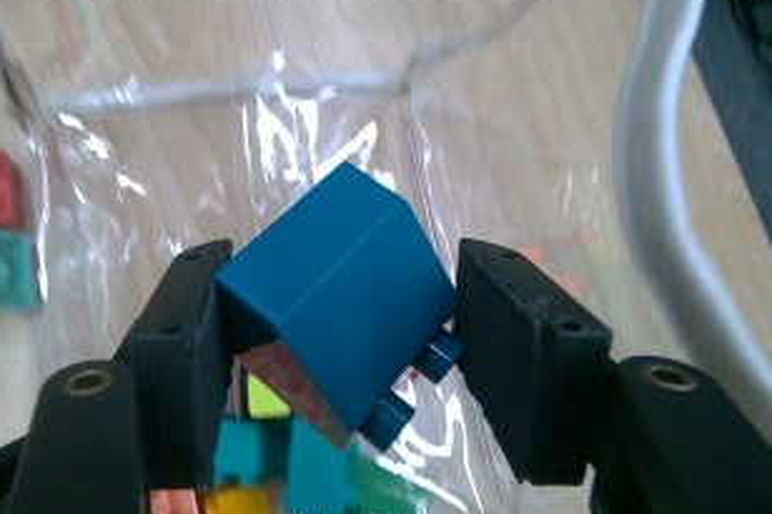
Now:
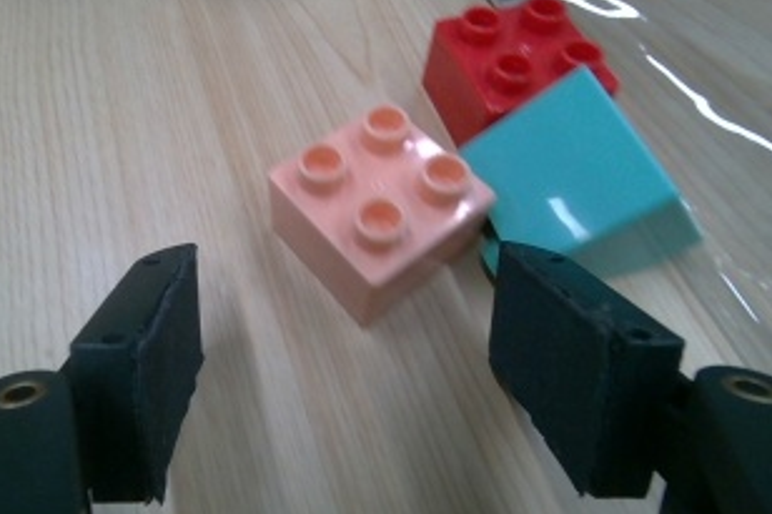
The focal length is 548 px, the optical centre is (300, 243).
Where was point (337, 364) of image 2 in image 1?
out of view
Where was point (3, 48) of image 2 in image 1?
out of view
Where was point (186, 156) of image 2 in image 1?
out of view
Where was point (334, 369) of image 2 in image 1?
out of view
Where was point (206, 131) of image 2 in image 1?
out of view
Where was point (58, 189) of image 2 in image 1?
out of view
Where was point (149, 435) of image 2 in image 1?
on the gripper
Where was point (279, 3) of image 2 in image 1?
out of view
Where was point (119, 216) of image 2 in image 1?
out of view
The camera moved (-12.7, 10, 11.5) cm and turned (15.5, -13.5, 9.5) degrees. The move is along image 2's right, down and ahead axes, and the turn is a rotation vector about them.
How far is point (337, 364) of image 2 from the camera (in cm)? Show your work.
Same point in image 1: out of view, so can't triangulate
Depth by eye ≈ 10.6 cm
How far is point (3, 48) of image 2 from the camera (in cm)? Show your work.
Same point in image 1: out of view, so can't triangulate
Depth by eye ≈ 15.4 cm
